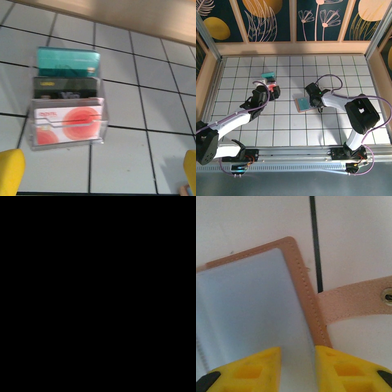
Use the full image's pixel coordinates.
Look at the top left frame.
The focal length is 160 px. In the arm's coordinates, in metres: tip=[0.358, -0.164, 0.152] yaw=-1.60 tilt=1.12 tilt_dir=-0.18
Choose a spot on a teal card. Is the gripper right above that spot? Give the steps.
Teal card: pixel (67, 61)
Where the gripper would land: (71, 189)
Gap right in the image ≈ -0.032 m
Gap up in the image ≈ 0.158 m
Image right, in the arm's axes = (cos(yaw), sin(yaw)) = (cos(-1.60), sin(-1.60)) = (-0.029, -1.000)
Image up, in the arm's axes = (-sin(yaw), cos(yaw)) = (1.000, -0.029)
Move = gap right × image right + gap up × image up = -0.032 × (-0.029, -1.000) + 0.158 × (1.000, -0.029) = (0.159, 0.027) m
Goal = tip + move = (0.358, -0.164) + (0.159, 0.027) = (0.517, -0.137) m
Distance to move = √(0.159² + 0.027²) = 0.161 m
Lined up (within 0.02 m)? 0.161 ≥ 0.02, so no
